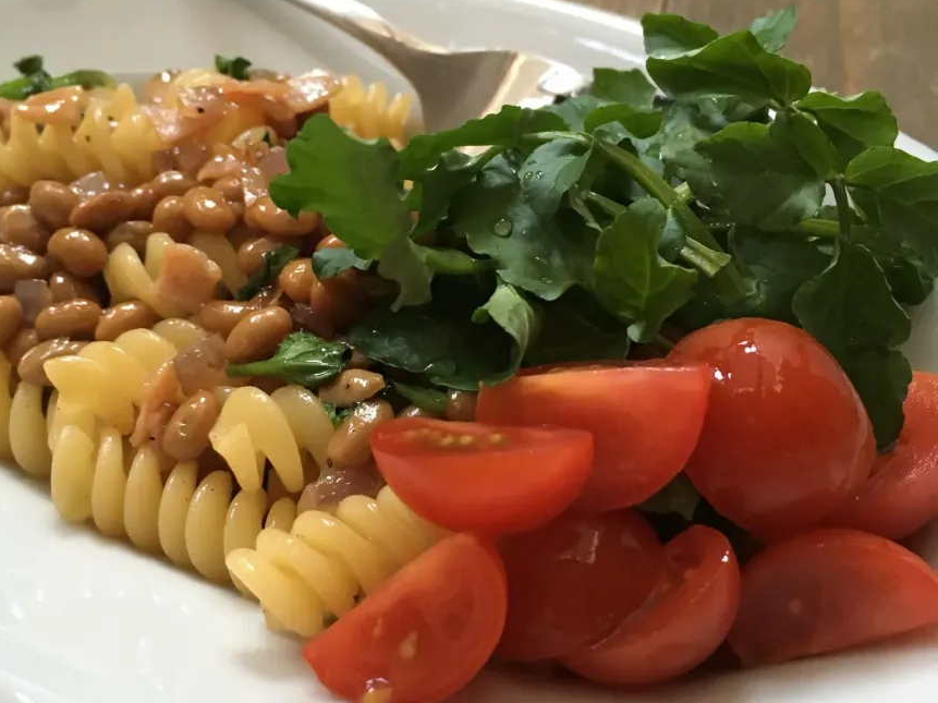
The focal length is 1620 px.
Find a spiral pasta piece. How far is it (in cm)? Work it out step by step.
Location: (329, 560)
Edge pixels: (244, 593), (425, 521)
Apparent size = sqrt((425 - 244)**2 + (593 - 521)**2) = 195 px
Physical size ~ 2.6 cm
Depth = focal length * physical size / apparent size = 1620 * 2.6 / 195 = 21.6 cm
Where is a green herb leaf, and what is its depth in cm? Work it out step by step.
Location: (861, 332)
Edge pixels: (835, 254), (896, 437)
Apparent size = sqrt((896 - 835)**2 + (437 - 254)**2) = 193 px
Physical size ~ 2.6 cm
Depth = focal length * physical size / apparent size = 1620 * 2.6 / 193 = 21.8 cm
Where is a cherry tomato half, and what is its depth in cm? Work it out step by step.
Location: (614, 421)
Edge pixels: (479, 395), (697, 436)
Apparent size = sqrt((697 - 479)**2 + (436 - 395)**2) = 222 px
Physical size ~ 2.8 cm
Depth = focal length * physical size / apparent size = 1620 * 2.8 / 222 = 20.4 cm
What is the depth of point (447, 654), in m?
0.200
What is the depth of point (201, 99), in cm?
28.8
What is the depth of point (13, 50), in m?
0.320
